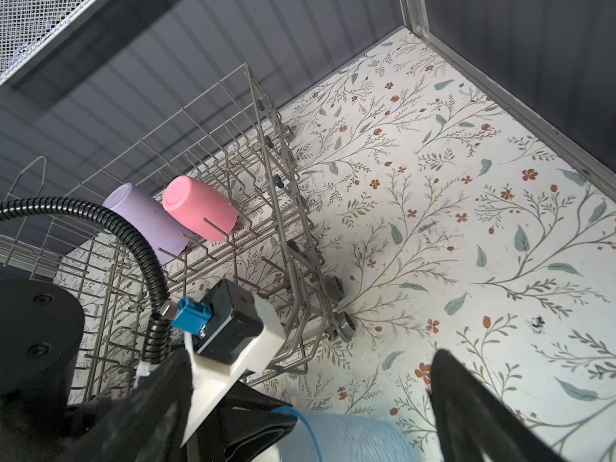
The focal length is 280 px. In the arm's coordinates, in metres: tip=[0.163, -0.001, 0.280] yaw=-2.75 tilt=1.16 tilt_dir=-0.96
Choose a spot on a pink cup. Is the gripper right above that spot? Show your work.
Pink cup: pixel (194, 202)
Going straight down, the gripper lands at: (429, 404)
Offset right in the picture ≈ -0.265 m
Offset up in the picture ≈ 0.245 m
Picture right, in the arm's axes = (cos(yaw), sin(yaw)) = (cos(-2.75), sin(-2.75)) = (-0.924, -0.382)
Picture up, in the arm's axes = (-sin(yaw), cos(yaw)) = (0.382, -0.924)
Move = offset right · picture right + offset up · picture up = -0.265 · (-0.924, -0.382) + 0.245 · (0.382, -0.924) = (0.338, -0.125) m
New position = tip + move = (0.163, -0.001) + (0.338, -0.125) = (0.501, -0.126) m
Distance to move = √(0.338² + (-0.125)²) = 0.360 m
Lined up (within 0.02 m)? 0.360 ≥ 0.02, so no
